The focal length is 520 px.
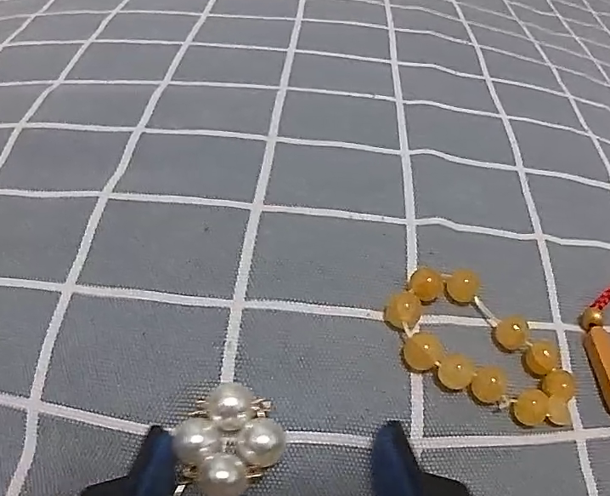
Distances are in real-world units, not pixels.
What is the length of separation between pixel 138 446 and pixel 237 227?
0.073 metres

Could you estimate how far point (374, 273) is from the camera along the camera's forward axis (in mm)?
153

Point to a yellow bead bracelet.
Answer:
[480,347]

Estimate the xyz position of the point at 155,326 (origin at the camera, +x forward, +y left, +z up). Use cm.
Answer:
(13.4, 4.0, -2.0)

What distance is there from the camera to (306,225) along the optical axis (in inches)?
6.43

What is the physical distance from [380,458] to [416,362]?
0.109ft

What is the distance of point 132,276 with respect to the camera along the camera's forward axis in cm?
14.3

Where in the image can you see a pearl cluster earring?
(228, 446)

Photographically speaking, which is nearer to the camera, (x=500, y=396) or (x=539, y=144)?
(x=500, y=396)

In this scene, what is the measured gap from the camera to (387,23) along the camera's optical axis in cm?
27.5

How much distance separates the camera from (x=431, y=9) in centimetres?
30.0

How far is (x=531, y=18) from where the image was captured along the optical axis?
0.332 metres

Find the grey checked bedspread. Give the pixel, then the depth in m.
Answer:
(278,98), 0.209 m

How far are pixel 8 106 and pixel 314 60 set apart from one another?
13.8 centimetres

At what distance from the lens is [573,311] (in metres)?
0.154

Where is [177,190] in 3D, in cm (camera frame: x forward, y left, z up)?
(16.8, 4.2, 1.9)

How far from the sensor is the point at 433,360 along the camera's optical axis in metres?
0.133

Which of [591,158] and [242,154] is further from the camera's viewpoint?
[591,158]

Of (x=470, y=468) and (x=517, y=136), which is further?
(x=517, y=136)

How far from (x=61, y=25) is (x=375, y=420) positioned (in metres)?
0.255
